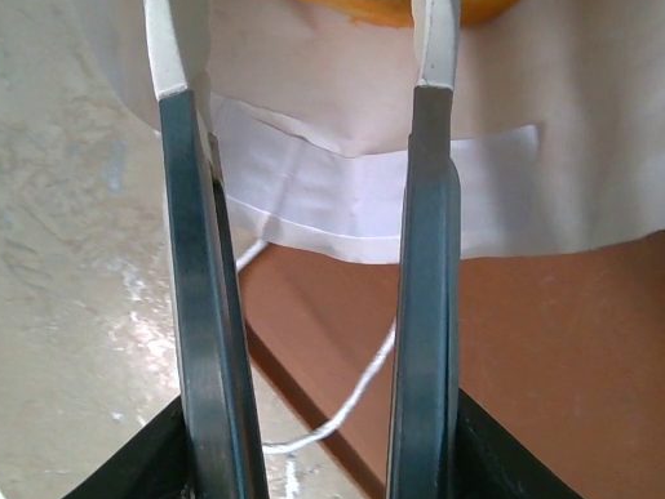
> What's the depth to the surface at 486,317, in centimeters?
Its depth is about 27.4 cm.
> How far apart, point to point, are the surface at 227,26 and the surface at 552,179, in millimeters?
Approximately 215 mm.
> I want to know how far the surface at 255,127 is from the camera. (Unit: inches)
That's 8.7 in.
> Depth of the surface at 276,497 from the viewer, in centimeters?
The camera is 28.7 cm from the surface at 276,497.
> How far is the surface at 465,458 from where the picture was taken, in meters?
Looks like 0.077 m.
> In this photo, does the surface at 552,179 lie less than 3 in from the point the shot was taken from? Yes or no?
No.
